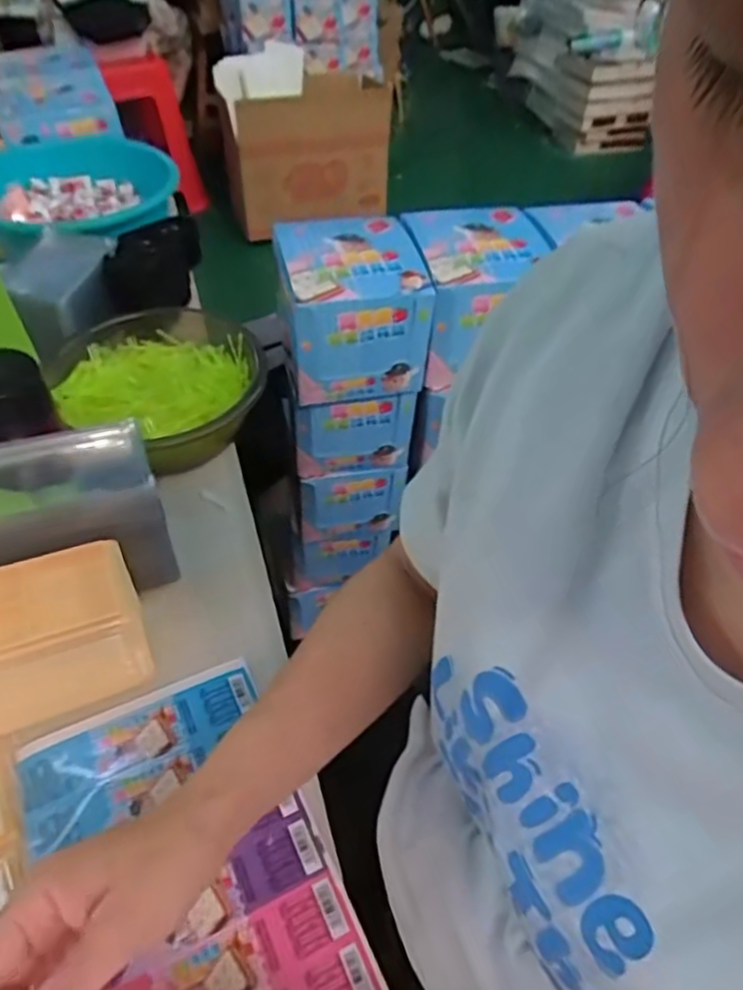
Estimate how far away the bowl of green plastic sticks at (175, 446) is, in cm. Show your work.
Endpoints: (82, 333), (222, 452)
True span ≈ 18.7 cm
Span in pixels = √((222 - 82)² + (452 - 333)²) = 184 px
Focal length ≈ 660 px
Distance from the camera = focal length · true span / span in pixels = 660 · 18.7 / 184 = 67.1 cm
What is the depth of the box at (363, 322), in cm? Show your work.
Endpoints: (350, 218), (350, 401)
True span ≈ 20.5 cm
Span in pixels = 401 - 218 = 183 px
Distance from the camera = focal length · true span / span in pixels = 660 · 20.5 / 183 = 73.9 cm
